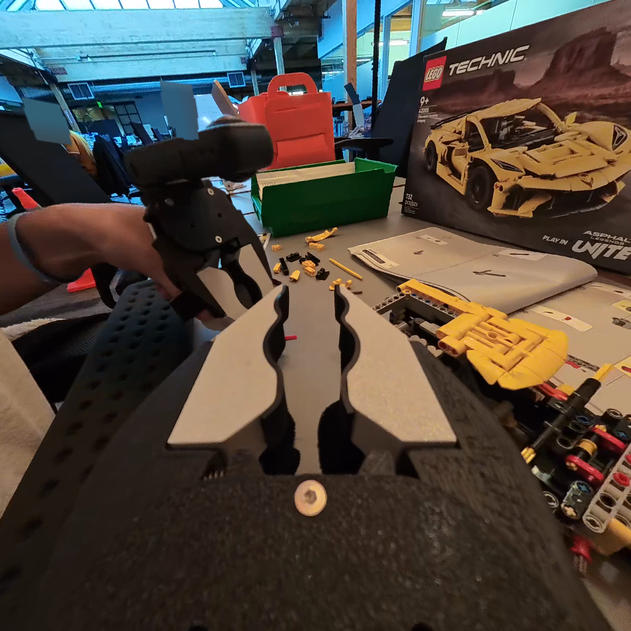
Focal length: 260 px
depth to the spot at 78,534: 4.8 centimeters
depth at the spot at 615,506: 12.7 centimeters
the spot at 333,260 depth from viewpoint: 44.6 centimeters
the spot at 559,461 range from camera: 15.8 centimeters
depth at the spot at 542,172: 36.3 centimeters
the spot at 224,331 camera range: 9.9 centimeters
depth of the spot at 614,183: 31.0 centimeters
